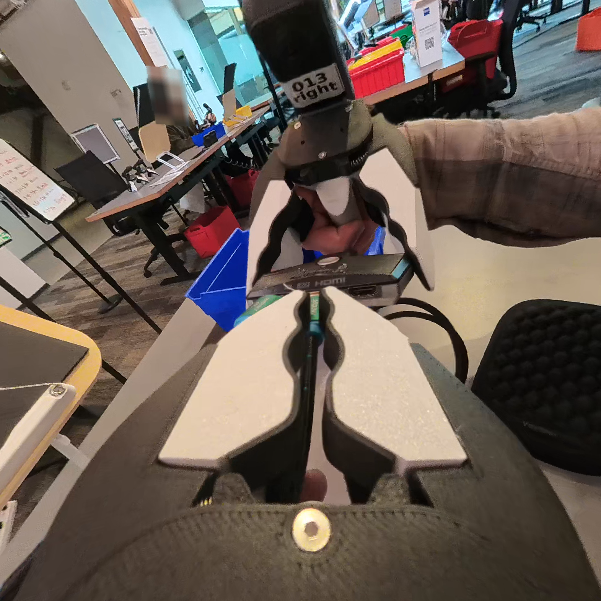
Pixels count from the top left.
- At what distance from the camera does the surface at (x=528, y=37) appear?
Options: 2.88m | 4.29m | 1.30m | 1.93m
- 4.29m
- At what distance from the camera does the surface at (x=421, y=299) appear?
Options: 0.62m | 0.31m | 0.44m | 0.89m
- 0.44m
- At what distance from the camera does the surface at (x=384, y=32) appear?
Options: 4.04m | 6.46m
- 4.04m
